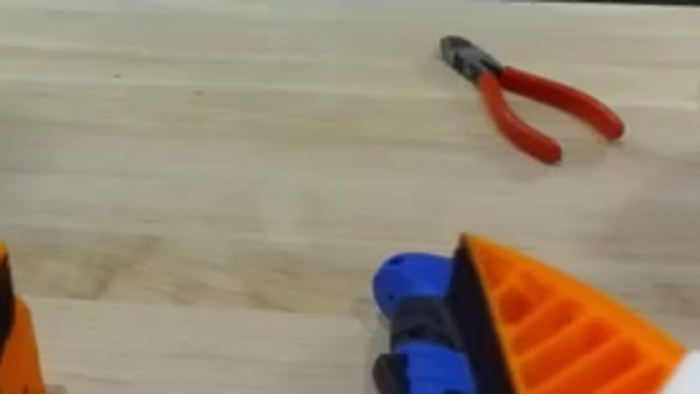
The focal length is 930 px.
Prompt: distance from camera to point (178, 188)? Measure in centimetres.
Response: 46.6 centimetres

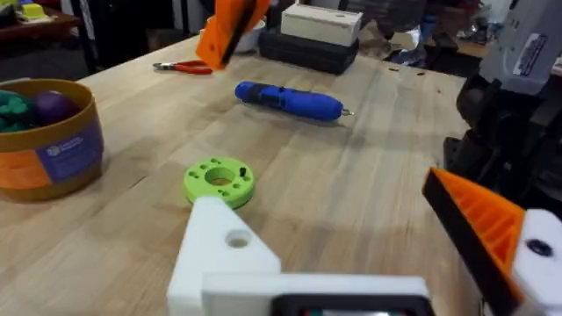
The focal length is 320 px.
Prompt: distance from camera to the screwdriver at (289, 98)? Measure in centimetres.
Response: 58.0 centimetres

